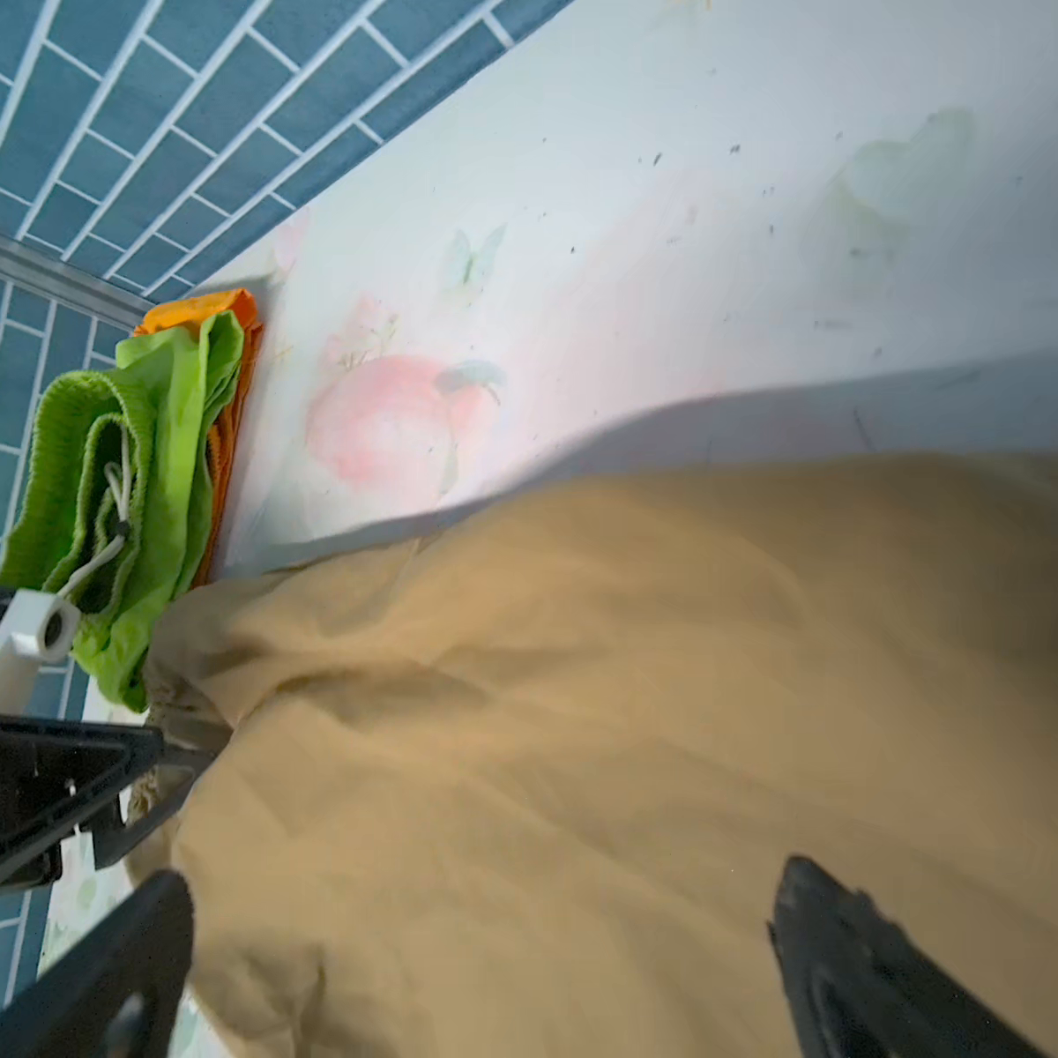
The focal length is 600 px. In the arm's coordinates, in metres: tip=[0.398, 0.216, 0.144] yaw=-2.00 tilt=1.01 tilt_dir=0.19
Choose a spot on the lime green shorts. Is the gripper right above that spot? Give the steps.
Lime green shorts: pixel (152, 477)
Going straight down, the gripper lands at: (747, 815)
Error right in the image ≈ -0.375 m
Error up in the image ≈ 0.198 m
Image right, in the arm's axes = (cos(yaw), sin(yaw)) = (cos(-2.00), sin(-2.00)) = (-0.416, -0.909)
Image up, in the arm's axes = (-sin(yaw), cos(yaw)) = (0.909, -0.416)
Move = error right · image right + error up · image up = -0.375 · (-0.416, -0.909) + 0.198 · (0.909, -0.416) = (0.336, 0.259) m
Goal = tip + move = (0.398, 0.216) + (0.336, 0.259) = (0.734, 0.475) m
Distance to move = √(0.336² + 0.259²) = 0.424 m
Lined up (within 0.02 m)? 0.424 ≥ 0.02, so no
